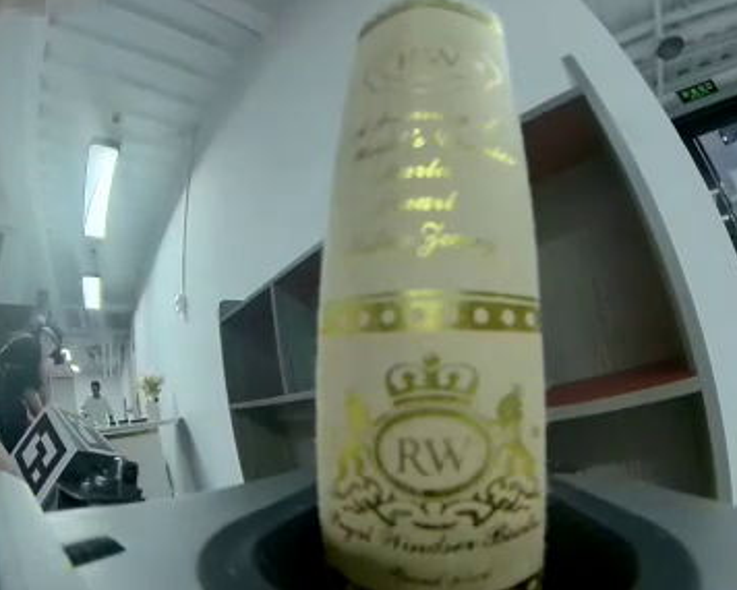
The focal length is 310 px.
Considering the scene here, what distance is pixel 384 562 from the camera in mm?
52

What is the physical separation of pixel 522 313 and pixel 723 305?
371 mm

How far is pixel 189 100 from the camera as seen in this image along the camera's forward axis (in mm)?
1704

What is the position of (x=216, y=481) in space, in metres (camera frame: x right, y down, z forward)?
(-0.732, 0.832, 1.296)

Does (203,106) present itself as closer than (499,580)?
No

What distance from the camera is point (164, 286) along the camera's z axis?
6.871ft

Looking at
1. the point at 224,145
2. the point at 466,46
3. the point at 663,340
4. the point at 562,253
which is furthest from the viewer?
the point at 224,145

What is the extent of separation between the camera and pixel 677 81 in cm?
140.7

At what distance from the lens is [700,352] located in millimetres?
145

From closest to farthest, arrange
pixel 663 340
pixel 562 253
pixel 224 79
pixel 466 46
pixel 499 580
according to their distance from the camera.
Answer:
pixel 499 580 < pixel 466 46 < pixel 663 340 < pixel 562 253 < pixel 224 79

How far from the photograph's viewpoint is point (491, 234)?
0.06 meters

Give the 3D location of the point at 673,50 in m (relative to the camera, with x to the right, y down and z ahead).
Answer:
(1.901, -1.713, 1.125)

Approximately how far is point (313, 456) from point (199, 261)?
3.662 feet

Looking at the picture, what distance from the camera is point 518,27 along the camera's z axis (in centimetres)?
39.2

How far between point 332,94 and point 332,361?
883 mm

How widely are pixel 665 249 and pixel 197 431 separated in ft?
6.04

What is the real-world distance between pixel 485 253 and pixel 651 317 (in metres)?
0.35

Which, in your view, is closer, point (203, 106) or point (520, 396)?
point (520, 396)

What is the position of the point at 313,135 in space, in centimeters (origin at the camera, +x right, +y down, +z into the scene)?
(-15.6, -41.6, 79.1)

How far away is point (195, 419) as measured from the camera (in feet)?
4.87

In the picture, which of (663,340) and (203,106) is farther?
(203,106)

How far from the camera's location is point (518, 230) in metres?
0.06

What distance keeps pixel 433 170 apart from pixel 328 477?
0.07m
